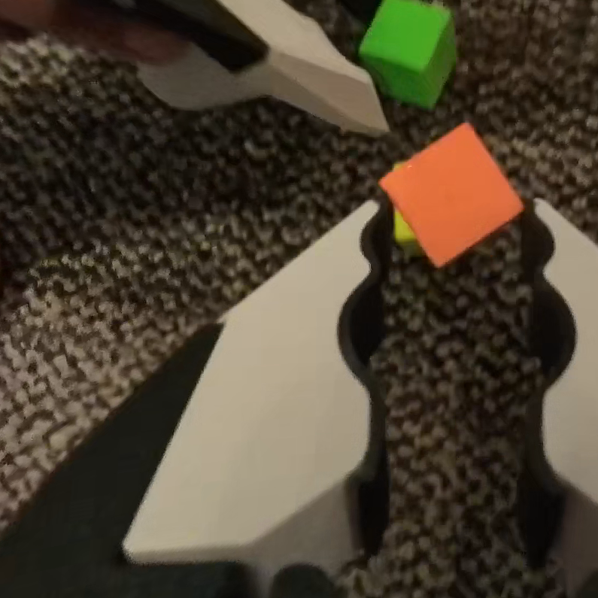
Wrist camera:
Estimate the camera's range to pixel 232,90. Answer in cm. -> 19.7 cm
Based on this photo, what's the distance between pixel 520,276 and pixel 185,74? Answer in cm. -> 12.7 cm
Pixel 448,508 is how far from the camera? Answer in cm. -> 20.2 cm
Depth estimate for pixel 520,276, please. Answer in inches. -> 8.0 in
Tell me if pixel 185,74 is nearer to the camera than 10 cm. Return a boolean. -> False
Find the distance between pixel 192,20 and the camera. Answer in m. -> 0.150 m
